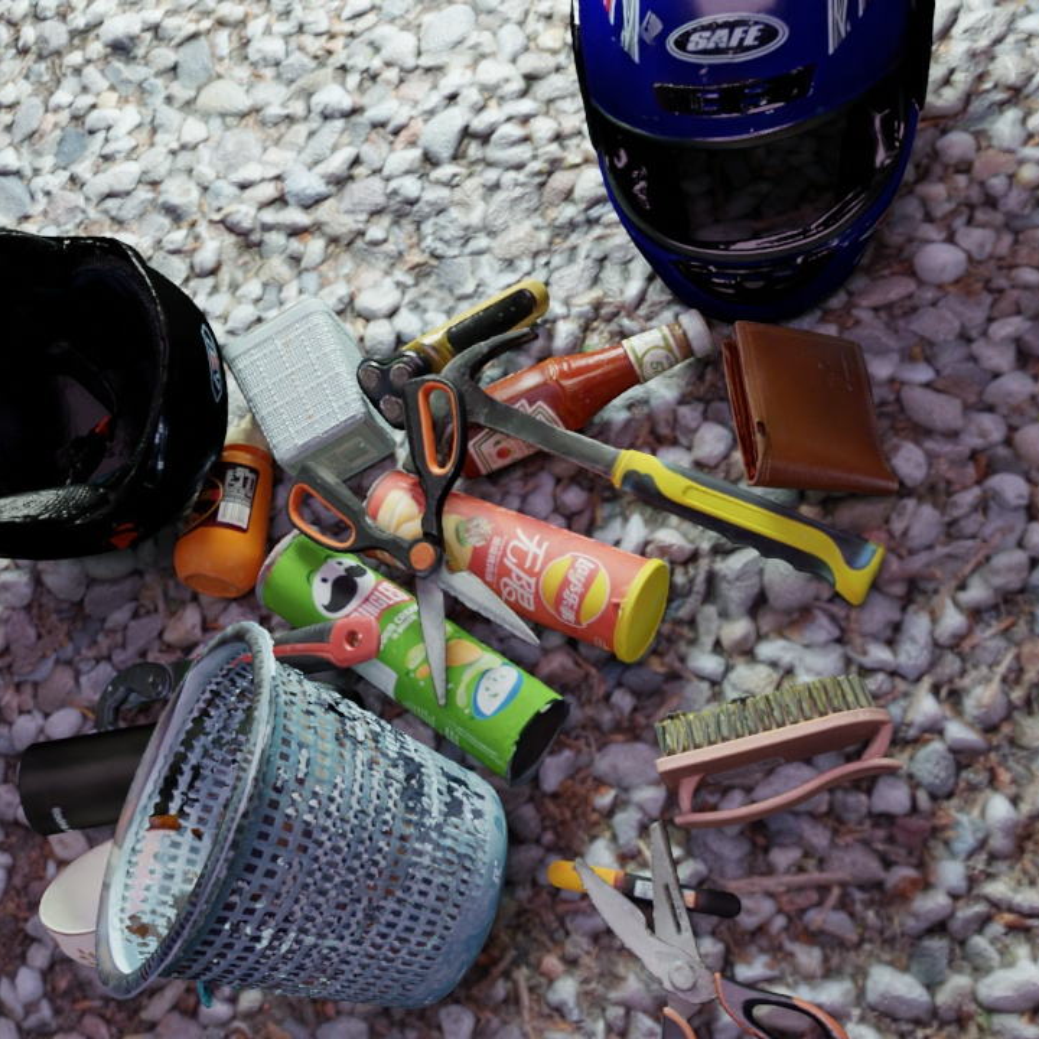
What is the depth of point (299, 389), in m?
0.97
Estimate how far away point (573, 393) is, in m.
0.93
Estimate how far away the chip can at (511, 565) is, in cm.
92.4
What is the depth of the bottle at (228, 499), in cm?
102.2
